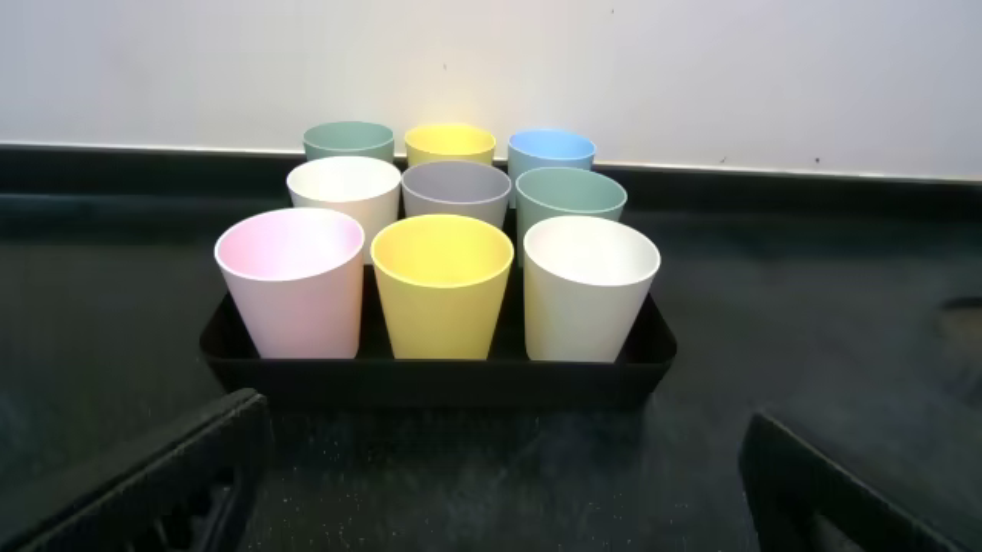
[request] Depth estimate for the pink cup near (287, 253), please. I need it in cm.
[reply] 29.1 cm
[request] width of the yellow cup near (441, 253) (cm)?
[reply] 6.5 cm
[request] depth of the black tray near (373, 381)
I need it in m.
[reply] 0.266 m
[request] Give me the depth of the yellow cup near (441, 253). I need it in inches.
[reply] 11.6 in
